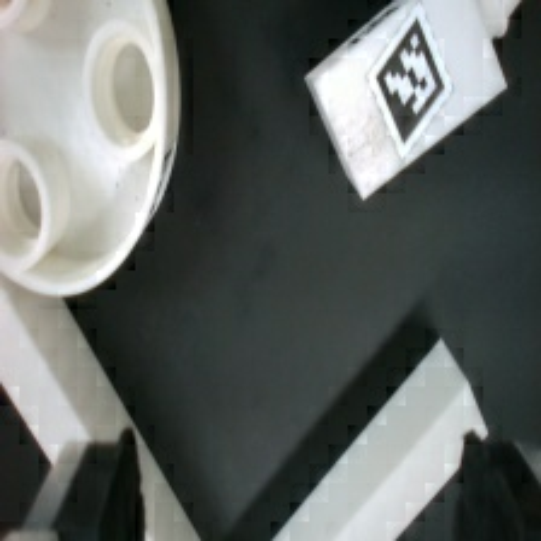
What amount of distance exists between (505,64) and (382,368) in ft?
0.350

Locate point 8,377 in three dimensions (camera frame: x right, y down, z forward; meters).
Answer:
(-0.122, 0.029, 0.175)

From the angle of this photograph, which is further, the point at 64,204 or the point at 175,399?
the point at 175,399

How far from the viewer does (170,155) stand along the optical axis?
0.181m

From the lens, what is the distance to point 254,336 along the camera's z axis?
209 mm

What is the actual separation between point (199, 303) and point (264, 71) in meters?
0.076

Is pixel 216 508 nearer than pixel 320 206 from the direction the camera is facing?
No

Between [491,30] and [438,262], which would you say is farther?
[438,262]

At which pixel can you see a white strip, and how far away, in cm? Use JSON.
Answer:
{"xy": [363, 460], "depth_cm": 20.7}

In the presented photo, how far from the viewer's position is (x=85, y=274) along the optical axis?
174 mm

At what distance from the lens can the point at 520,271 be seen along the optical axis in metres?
0.208

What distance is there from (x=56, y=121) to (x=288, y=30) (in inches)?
4.43

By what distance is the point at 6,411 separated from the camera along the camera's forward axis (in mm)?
212

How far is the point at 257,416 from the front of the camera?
0.217 meters

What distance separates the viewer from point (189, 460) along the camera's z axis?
0.221 m

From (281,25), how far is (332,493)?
5.50 inches

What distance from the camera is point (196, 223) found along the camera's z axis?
0.198m

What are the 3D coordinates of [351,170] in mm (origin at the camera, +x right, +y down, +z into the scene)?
(32, -23, 160)
